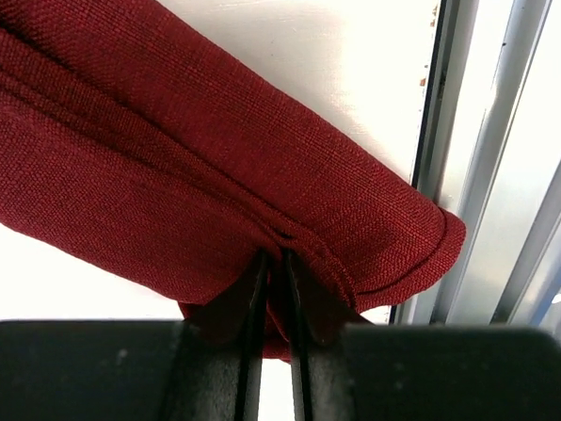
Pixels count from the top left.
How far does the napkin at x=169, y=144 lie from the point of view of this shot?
11 centimetres.
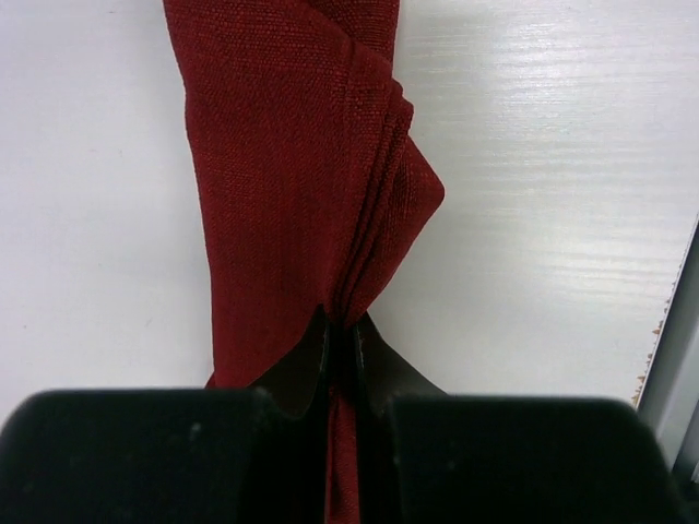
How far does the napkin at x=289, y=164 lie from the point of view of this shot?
15 centimetres.
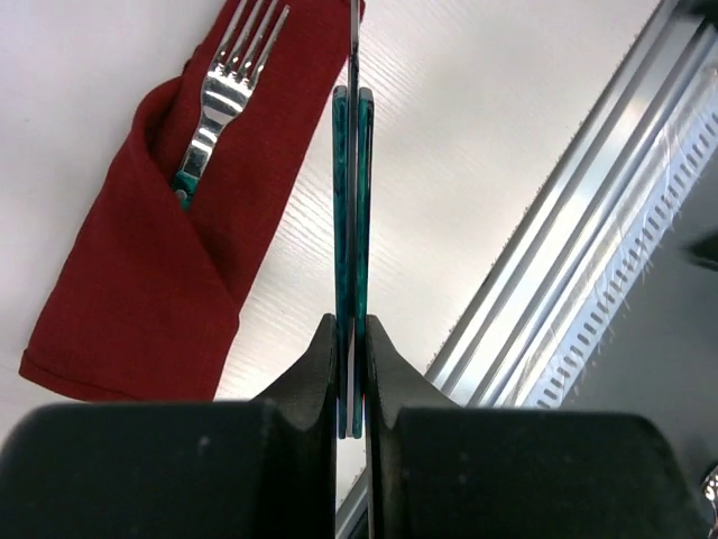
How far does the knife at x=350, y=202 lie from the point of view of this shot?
10 centimetres.
